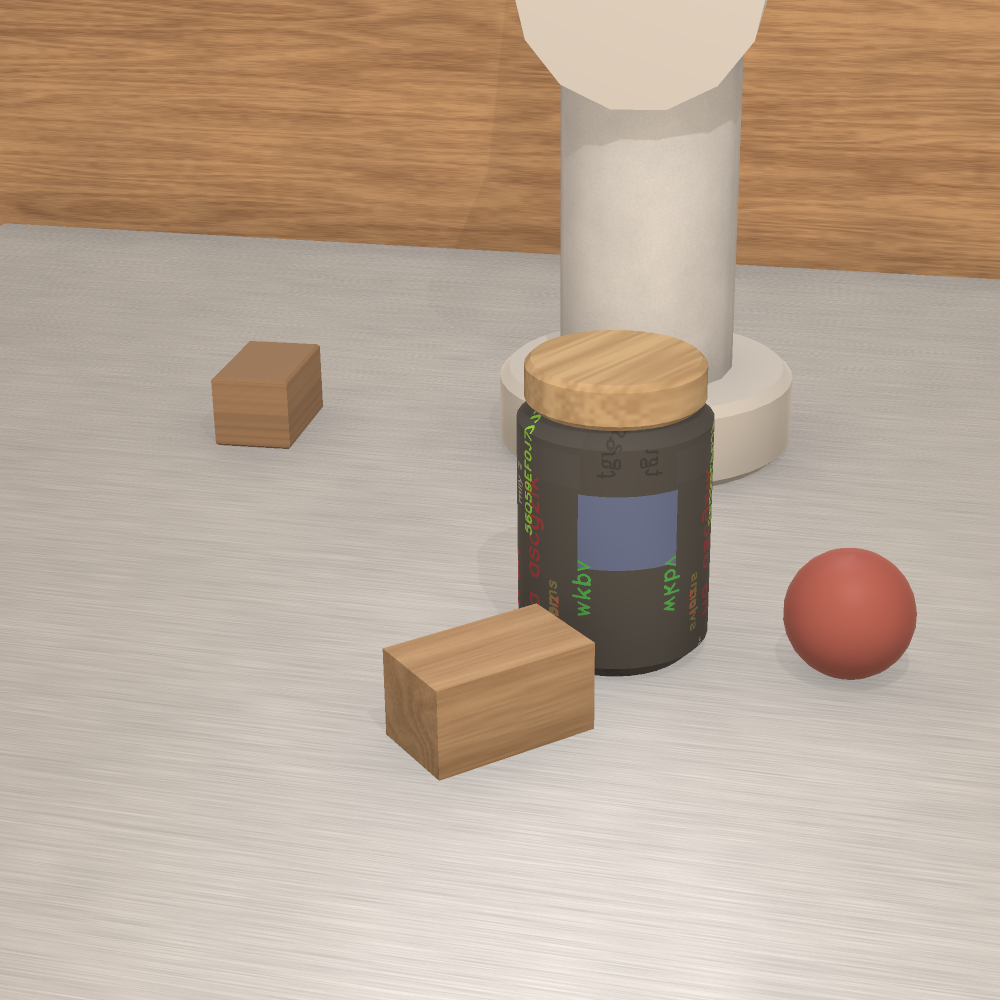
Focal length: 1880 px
1. In three-dimensional space, how far apart are the jar @ (617, 493) and the ball @ (849, 613)?
A. 8 centimeters
B. 33 centimeters
C. 16 centimeters
D. 65 centimeters
A.
2. Let me know the depth of the jar @ (617, 493).
A. 59 centimeters
B. 15 centimeters
C. 116 centimeters
D. 30 centimeters
A.
3. If I'm looking through this camera, how far away is the ball @ (849, 613)?
A. 88 centimeters
B. 59 centimeters
B.
4. Please report the distance between the lens and the block @ (488, 690).
A. 37 centimeters
B. 83 centimeters
C. 56 centimeters
D. 25 centimeters
C.
5. Depth reading at the point at (513, 43)?
A. 49 centimeters
B. 225 centimeters
C. 105 centimeters
D. 484 centimeters
C.
6. the camera and the point at (529, 40) more than 180 centimeters apart?
A. No
B. Yes
A.
